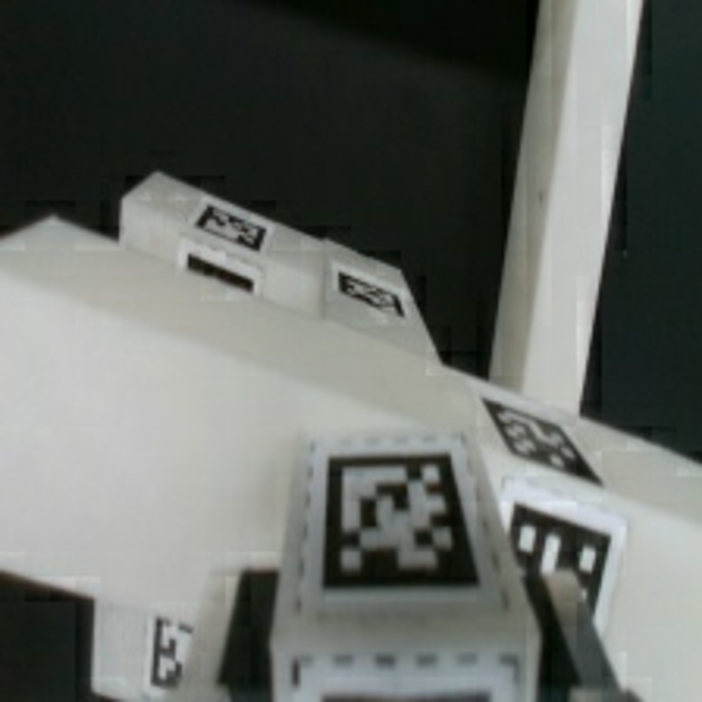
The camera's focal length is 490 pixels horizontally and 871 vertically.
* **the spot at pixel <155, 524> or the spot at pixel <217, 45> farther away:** the spot at pixel <217, 45>
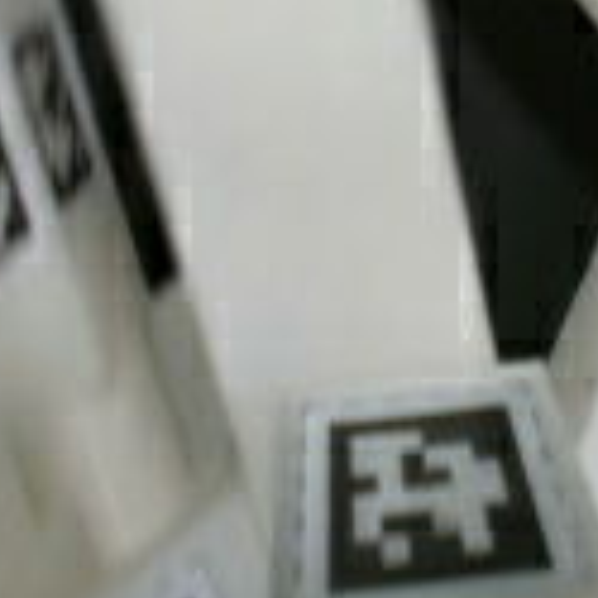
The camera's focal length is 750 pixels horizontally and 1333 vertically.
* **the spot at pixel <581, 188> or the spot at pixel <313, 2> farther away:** the spot at pixel <581, 188>
